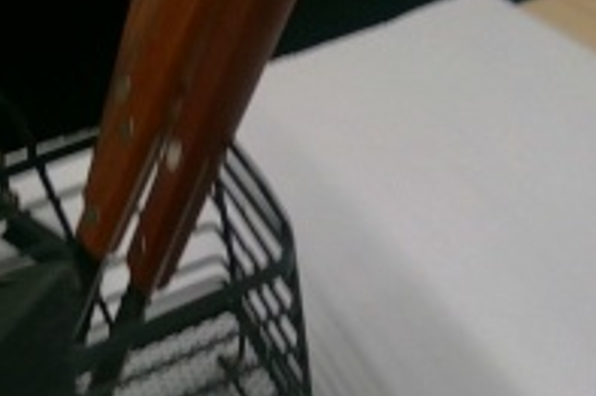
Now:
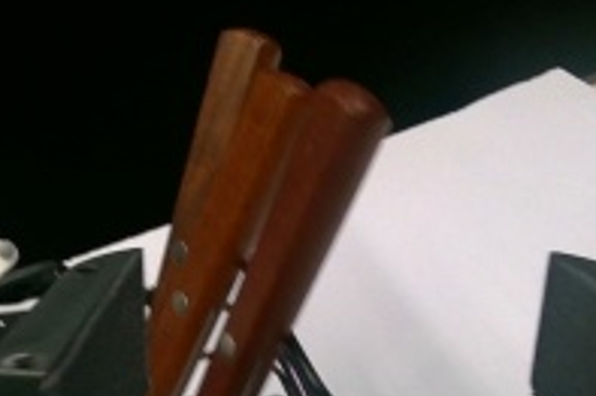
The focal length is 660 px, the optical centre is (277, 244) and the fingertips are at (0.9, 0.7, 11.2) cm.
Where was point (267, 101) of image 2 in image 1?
out of view
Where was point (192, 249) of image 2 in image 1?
[137, 81]
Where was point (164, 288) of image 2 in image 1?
[110, 125]
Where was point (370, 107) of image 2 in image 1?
out of view
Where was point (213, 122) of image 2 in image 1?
out of view
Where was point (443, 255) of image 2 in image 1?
[374, 152]
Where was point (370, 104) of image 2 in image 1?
out of view
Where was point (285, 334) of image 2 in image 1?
[228, 138]
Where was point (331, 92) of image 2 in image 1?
out of view
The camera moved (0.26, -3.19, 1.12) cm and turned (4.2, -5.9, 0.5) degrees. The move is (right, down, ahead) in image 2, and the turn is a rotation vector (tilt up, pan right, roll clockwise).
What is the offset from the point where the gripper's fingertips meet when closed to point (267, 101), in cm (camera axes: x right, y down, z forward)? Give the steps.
Same point in image 1: out of view, so can't triangulate
Estimated depth ≈ 14.9 cm
Right of the camera = (x − centre x) × depth ÷ focal length = (267 − 277) × 14.9 ÷ 660 = -0.2 cm
Down from the camera = (y − centre y) × depth ÷ focal length = (101 − 244) × 14.9 ÷ 660 = -3.2 cm
From the fingertips = (right, down, depth) − fingertips = (-0.2, -3.2, 14.9) − (0.9, 0.7, 11.2) = (-1.1, -3.9, 3.7) cm
Would closing now pinch that exact spot? no
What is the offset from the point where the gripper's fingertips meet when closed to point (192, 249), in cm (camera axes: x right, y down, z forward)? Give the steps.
Same point in image 1: (137, 81)
Lens distortion: small
Corrected for the turn = (137, 81) rotated by (-4.2, 5.9, -0.5) degrees = (207, 135)
Disparity in y = 135 − 249 = -114 px
Pixels from centre = 135 − 244 = -109 px
Depth = (focal length × move down − pixels from centre × move ahead) ÷ disparity = (660 × (-3.19) − (-109) × 1.12) ÷ (-114) = (-2105.4 − (-122.08)) ÷ (-114) = -1983.32 ÷ (-114) = 17.4 cm
Right of the camera = (x − centre x) × depth ÷ focal length = (192 − 277) × 17.4 ÷ 660 = -2.2 cm
Down from the camera = (y − centre y) × depth ÷ focal length = (249 − 244) × 17.4 ÷ 660 = 0.1 cm
From the fingertips = (right, down, depth) − fingertips = (-2.2, 0.1, 17.4) − (0.9, 0.7, 11.2) = (-3.1, -0.6, 6.2) cm
Would closing now pinch that exact spot? no
